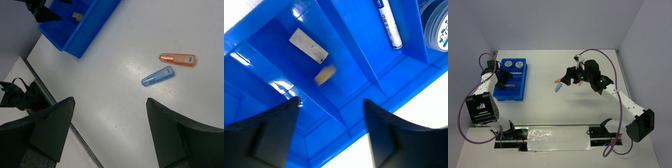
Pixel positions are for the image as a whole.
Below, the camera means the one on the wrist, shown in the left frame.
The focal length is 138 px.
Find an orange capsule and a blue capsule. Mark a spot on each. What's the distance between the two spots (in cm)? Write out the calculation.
Orange capsule: at (177, 58), depth: about 33.7 cm
Blue capsule: at (158, 76), depth: about 34.9 cm
Offset in the image plane: about 6.1 cm
Depth offset = 34.9 - 33.7 = 1.2 cm
Total distance = sqrt(offset in the image plane^2 + depth offset^2) = sqrt(6.1^2 + 1.2^2) = 6.2 cm
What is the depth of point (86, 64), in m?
0.482
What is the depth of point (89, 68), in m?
0.472
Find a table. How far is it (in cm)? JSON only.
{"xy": [115, 42], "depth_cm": 44.3}
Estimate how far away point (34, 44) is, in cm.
68.4
